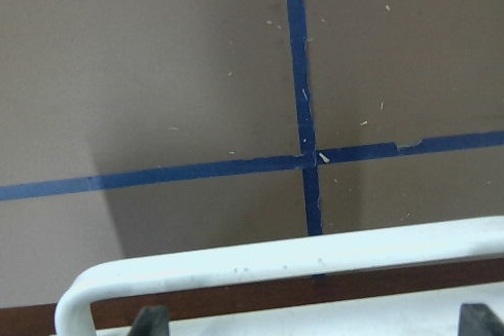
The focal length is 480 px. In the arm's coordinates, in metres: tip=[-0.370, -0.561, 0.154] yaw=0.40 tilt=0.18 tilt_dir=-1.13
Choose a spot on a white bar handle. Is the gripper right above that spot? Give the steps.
White bar handle: at (311, 256)
Where the gripper would land: (298, 163)
Offset right in the picture: about 0.000 m
Offset up in the picture: about 0.016 m, after correcting for the viewing angle (in raw pixels, the point is below the landing spot)
Picture right, in the arm's axes = (cos(yaw), sin(yaw)) = (cos(0.40), sin(0.40)) = (0.921, 0.389)
Picture up, in the arm's axes = (-sin(yaw), cos(yaw)) = (-0.389, 0.921)
Move = offset right * picture right + offset up * picture up = 0.000 * (0.921, 0.389) + 0.016 * (-0.389, 0.921) = (-0.006, 0.015) m
Goal = tip + move = (-0.370, -0.561) + (-0.006, 0.015) = (-0.376, -0.546) m
Length of the move = sqrt((-0.006)^2 + 0.015^2) = 0.016 m
Lined up (within 0.02 m)? 0.016 < 0.02, so yes
